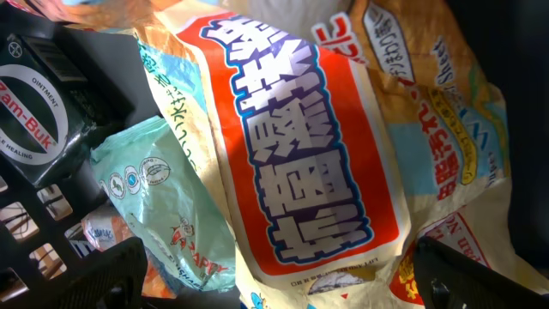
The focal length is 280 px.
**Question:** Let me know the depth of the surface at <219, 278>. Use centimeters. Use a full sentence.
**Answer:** The photo places the surface at <219, 278> at a depth of 15.6 centimetres.

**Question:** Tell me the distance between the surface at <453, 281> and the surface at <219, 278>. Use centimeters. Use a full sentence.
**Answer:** The 3D distance between the surface at <453, 281> and the surface at <219, 278> comes to 12.1 centimetres.

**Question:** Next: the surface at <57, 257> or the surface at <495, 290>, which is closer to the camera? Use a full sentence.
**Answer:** Checking the surface at <57, 257> against the surface at <495, 290>, the one with less depth is the surface at <495, 290>.

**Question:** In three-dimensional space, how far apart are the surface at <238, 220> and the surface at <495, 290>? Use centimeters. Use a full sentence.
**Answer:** Measured in 3D, the distance from the surface at <238, 220> to the surface at <495, 290> is 6.5 centimetres.

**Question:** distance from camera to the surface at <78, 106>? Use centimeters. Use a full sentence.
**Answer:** The surface at <78, 106> appears at a camera distance of 14.8 centimetres.

